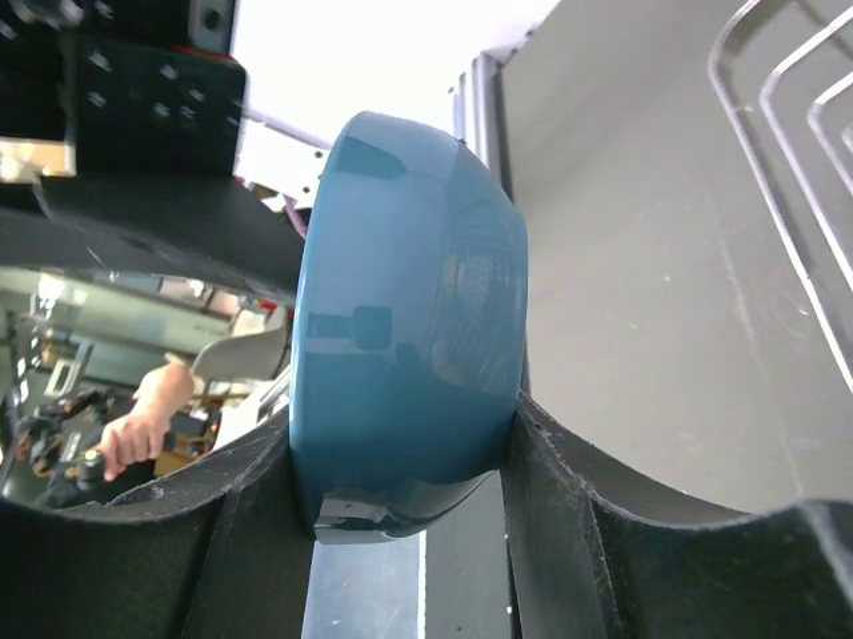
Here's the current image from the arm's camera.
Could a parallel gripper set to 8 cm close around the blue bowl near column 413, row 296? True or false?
True.
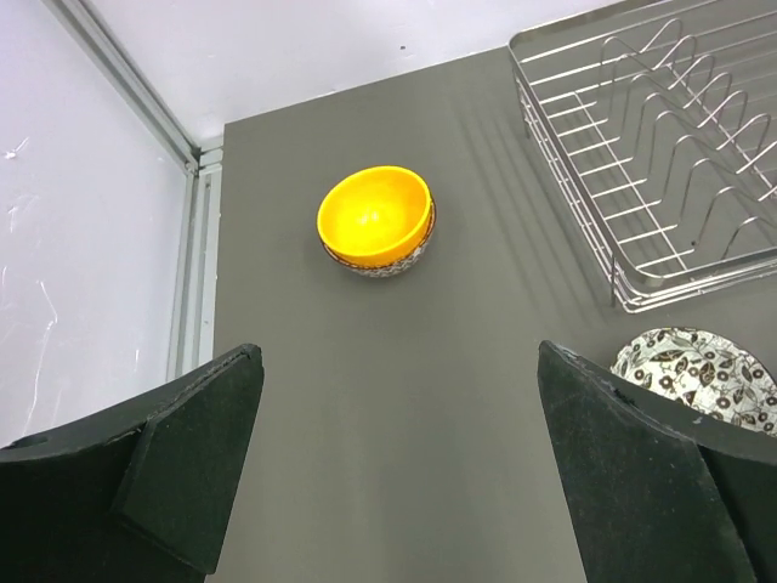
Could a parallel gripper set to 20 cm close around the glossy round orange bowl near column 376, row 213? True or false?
True.
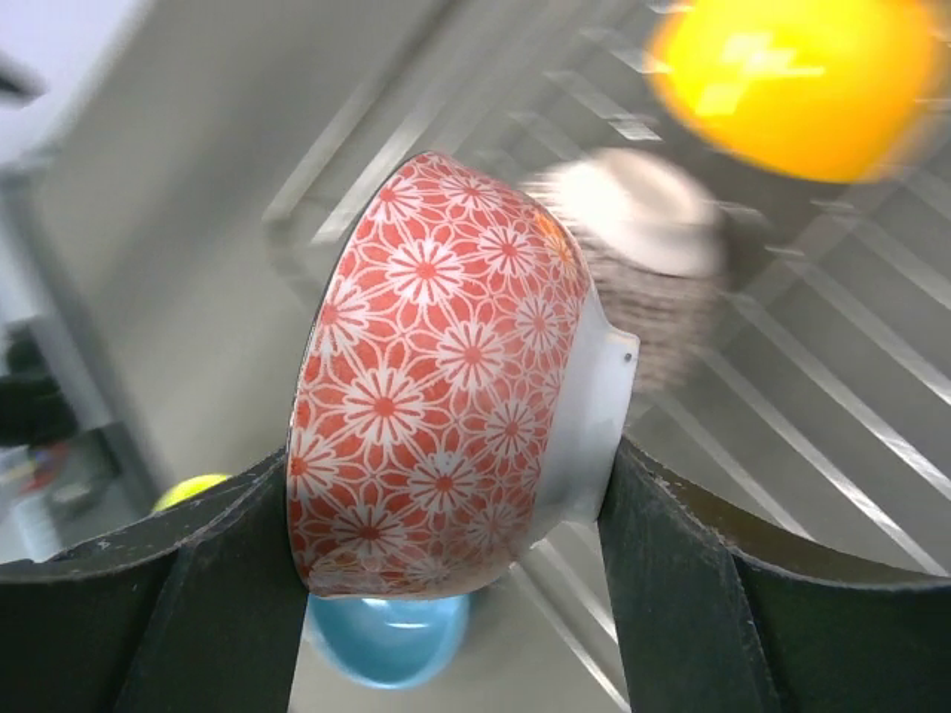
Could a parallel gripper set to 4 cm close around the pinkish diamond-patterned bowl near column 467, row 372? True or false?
False.
